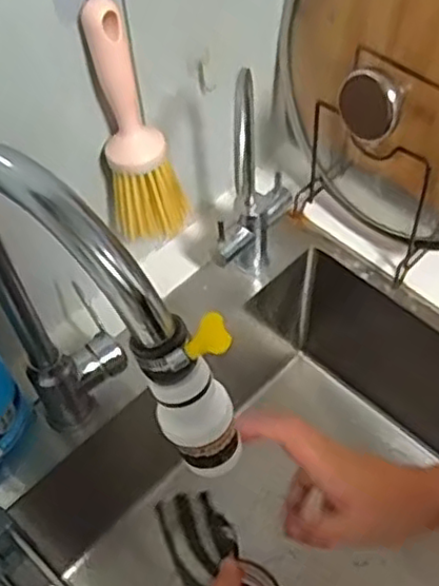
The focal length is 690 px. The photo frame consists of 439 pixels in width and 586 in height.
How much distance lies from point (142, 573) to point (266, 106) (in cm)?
54.5

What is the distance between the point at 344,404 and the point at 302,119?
347 millimetres

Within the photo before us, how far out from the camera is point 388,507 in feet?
1.40

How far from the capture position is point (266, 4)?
72.2 cm

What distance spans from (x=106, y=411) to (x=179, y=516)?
206 mm

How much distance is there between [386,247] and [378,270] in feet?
0.10

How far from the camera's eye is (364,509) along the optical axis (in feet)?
1.42

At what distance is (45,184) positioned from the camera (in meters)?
0.35

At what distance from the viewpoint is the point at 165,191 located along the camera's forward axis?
633 millimetres

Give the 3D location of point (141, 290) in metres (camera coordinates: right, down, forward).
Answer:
(-0.040, 0.000, 0.352)

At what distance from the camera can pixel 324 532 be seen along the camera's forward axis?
439 mm

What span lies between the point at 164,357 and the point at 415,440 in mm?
557

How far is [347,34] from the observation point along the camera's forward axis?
2.229ft

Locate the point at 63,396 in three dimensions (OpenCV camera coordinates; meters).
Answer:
(-0.143, 0.097, 0.626)

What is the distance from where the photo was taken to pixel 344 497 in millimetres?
442

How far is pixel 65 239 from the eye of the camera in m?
0.34

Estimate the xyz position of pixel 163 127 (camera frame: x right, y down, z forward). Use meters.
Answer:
(-0.054, -0.158, 0.699)
